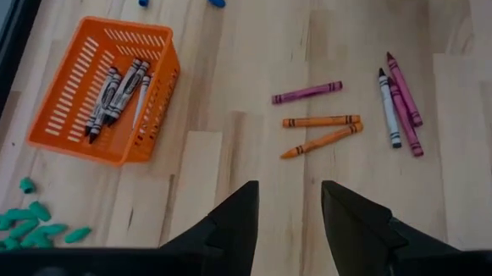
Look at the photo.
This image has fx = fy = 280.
Query: In the camera's view, would moving the gripper a little to the left bring it sideways nearer to the magenta crayon at x=333, y=86?
(1) yes (2) no
Result: (2)
Query: Suppose the image is mirrored across its vertical midline. Is the magenta crayon at x=333, y=86 then right or left of centre?
(1) right (2) left
Result: (2)
Query: Which half of the picture (right or left) would you mask so that the orange crayon at x=354, y=128 stays visible?
(1) right (2) left
Result: (2)
